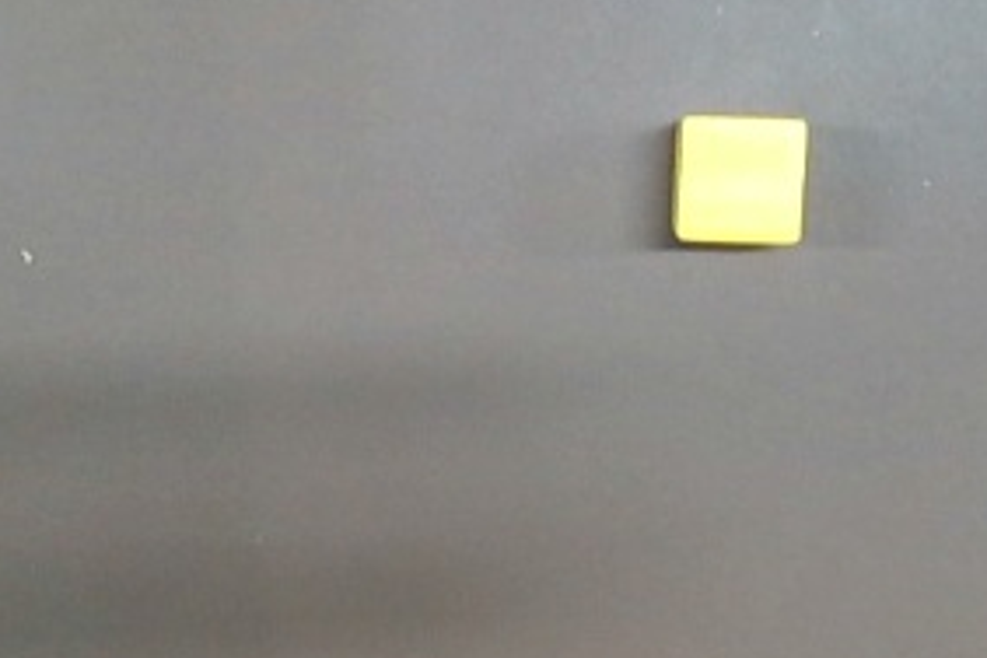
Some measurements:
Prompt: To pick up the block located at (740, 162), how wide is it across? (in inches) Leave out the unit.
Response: 2.0

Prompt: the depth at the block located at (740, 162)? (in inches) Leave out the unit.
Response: 21.3

